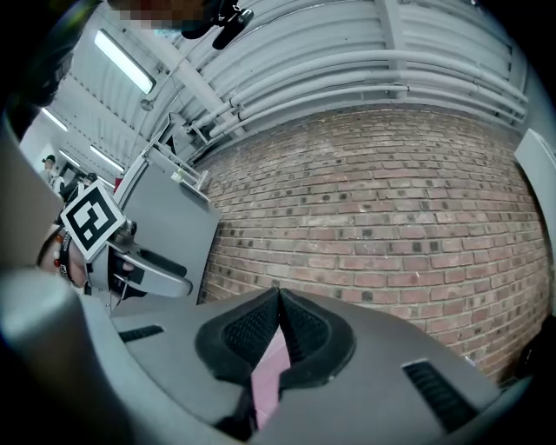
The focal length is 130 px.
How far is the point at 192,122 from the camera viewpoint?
141.6cm

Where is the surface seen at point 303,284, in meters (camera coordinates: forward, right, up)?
(0.485, 0.095, -0.242)

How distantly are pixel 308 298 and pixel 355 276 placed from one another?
43.7cm

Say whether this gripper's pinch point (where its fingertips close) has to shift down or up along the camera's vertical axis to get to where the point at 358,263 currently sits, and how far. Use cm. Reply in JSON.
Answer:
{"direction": "down", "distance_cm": 9.6}

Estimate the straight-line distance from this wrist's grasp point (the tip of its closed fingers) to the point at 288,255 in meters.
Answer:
0.465

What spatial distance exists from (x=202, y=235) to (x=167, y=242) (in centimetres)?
19.9

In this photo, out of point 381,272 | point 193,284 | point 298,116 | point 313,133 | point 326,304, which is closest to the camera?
point 326,304

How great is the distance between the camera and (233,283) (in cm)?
62.5

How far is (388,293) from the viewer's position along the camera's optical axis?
34.0 cm

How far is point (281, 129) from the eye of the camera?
1.069 m

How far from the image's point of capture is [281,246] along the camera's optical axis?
594 mm

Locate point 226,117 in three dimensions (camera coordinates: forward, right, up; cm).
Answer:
(113.4, -57.6, 114.3)

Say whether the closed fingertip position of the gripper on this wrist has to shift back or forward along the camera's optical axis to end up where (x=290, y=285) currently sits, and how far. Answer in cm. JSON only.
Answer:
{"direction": "forward", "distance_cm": 39.8}

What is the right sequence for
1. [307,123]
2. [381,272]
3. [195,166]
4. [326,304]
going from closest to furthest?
[326,304] < [381,272] < [307,123] < [195,166]

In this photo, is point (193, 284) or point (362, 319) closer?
point (362, 319)

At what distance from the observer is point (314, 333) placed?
62 mm

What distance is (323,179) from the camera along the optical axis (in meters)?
0.642

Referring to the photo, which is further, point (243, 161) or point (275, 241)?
point (243, 161)

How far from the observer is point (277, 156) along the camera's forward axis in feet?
2.950

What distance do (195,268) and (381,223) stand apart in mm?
907

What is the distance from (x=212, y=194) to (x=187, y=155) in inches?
49.33

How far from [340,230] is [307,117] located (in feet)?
3.617

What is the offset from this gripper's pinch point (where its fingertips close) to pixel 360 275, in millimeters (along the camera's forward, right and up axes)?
(303, 296, -136)

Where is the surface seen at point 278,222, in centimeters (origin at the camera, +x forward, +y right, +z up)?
(65.4, -0.6, 0.2)

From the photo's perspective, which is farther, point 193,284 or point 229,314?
point 193,284

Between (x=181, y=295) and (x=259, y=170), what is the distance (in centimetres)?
91.5

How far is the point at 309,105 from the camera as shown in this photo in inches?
38.60
